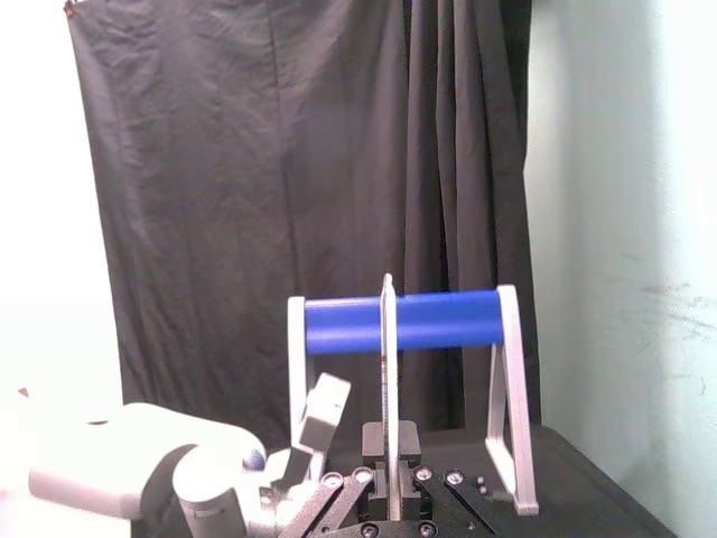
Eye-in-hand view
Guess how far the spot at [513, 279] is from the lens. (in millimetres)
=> 904 mm
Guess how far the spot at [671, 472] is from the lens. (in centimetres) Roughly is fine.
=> 86 cm
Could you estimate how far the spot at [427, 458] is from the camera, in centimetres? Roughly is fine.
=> 69 cm
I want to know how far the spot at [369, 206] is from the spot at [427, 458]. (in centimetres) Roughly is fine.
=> 72 cm
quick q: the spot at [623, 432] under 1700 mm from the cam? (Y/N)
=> Y
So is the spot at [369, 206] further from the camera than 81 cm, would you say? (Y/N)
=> Y
